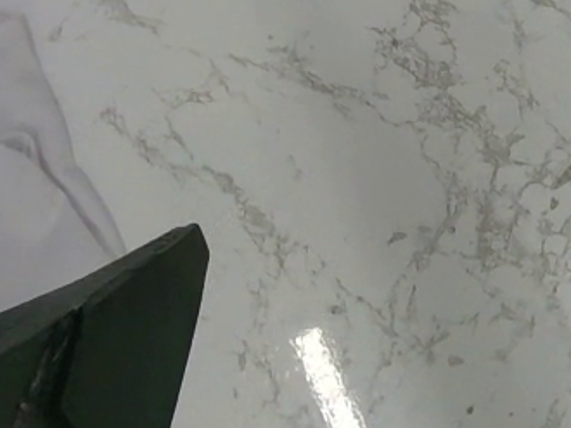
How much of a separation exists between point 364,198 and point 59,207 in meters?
0.212

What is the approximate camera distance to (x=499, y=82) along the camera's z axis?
46.3cm

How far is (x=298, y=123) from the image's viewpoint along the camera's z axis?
483mm

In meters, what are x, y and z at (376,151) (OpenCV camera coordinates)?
(0.064, -0.044, 0.473)

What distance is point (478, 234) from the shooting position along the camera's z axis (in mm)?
458

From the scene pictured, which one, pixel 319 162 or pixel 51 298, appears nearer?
pixel 51 298

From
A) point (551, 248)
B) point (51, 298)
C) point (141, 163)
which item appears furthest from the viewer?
point (141, 163)

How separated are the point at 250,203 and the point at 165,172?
0.210 feet

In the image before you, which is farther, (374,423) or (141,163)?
(141,163)

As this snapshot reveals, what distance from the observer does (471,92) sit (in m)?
0.465

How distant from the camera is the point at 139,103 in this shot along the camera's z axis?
502 millimetres

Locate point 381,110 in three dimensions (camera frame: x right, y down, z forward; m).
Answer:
(0.068, -0.074, 0.475)

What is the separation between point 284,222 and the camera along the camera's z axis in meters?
0.480

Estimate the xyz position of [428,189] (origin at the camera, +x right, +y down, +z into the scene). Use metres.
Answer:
(0.099, -0.017, 0.466)

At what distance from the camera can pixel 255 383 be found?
475mm

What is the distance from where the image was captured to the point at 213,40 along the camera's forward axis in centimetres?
49.7

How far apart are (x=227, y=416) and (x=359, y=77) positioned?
248 mm

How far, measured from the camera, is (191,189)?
1.614 ft

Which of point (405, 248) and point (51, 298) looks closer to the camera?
point (51, 298)

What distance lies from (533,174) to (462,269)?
0.083 metres

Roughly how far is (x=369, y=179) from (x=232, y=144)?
100 millimetres

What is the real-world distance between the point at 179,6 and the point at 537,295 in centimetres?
32.9

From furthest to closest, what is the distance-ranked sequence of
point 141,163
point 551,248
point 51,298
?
point 141,163
point 551,248
point 51,298
